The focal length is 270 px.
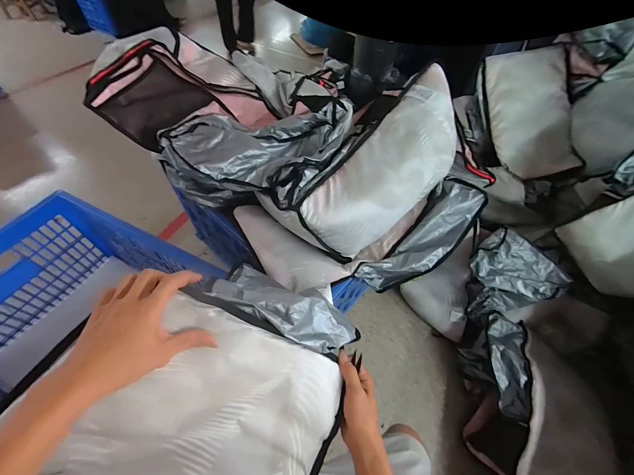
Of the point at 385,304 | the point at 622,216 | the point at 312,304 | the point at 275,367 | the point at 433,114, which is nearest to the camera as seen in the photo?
the point at 275,367

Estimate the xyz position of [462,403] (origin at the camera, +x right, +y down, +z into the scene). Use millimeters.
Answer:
(555, 636, 1024)

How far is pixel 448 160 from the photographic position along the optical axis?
26.36 inches

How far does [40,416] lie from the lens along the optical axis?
0.797 feet

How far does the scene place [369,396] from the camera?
0.41 metres

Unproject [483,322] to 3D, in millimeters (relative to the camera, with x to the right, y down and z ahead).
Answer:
(656, 336, 1057)

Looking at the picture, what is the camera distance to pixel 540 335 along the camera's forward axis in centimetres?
107.1

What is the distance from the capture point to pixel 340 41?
1.80 m

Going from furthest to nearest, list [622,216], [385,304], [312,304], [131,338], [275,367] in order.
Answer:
[385,304]
[622,216]
[312,304]
[275,367]
[131,338]

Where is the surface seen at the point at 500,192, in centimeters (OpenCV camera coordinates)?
(77.4, -19.2, 113.0)

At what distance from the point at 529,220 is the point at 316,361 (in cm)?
116.6

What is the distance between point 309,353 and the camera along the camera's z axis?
41.0cm

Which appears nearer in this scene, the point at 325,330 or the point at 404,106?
the point at 325,330

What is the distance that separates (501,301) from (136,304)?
121.3 centimetres

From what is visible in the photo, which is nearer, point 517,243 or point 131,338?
point 131,338

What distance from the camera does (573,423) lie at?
0.87 m

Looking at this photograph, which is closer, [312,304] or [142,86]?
[312,304]

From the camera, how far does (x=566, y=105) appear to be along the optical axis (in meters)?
1.18

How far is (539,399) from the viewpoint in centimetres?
87.3

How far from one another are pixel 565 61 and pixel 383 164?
124.1 cm

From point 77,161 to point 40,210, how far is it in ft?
4.16

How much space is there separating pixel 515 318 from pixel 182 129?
1312mm

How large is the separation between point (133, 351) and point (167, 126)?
1.864 feet
